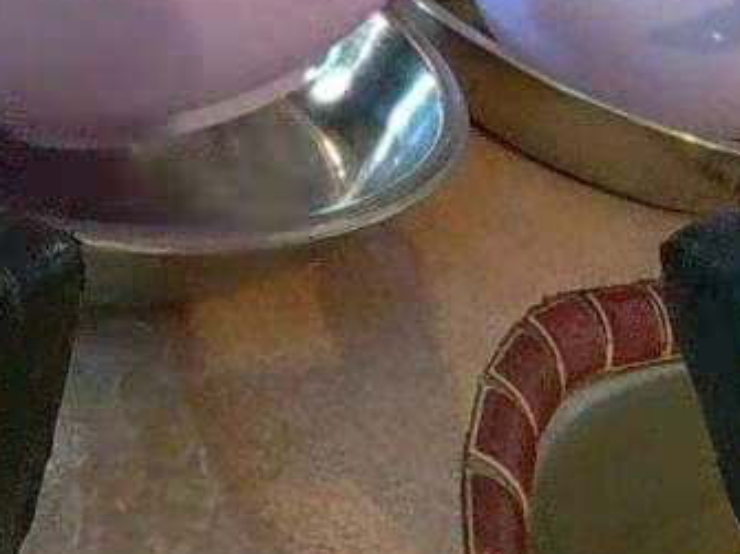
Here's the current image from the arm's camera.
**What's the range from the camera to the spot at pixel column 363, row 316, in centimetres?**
Roughly 17.7 centimetres

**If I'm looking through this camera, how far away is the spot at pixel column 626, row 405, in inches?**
Roughly 8.3 inches

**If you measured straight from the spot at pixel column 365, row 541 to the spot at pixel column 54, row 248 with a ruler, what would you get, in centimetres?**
Roughly 7.2 centimetres

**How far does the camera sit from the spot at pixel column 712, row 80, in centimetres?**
Roughly 23.3 centimetres

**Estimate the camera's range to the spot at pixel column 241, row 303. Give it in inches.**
Roughly 6.6 inches

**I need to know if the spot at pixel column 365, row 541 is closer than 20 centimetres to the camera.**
Yes

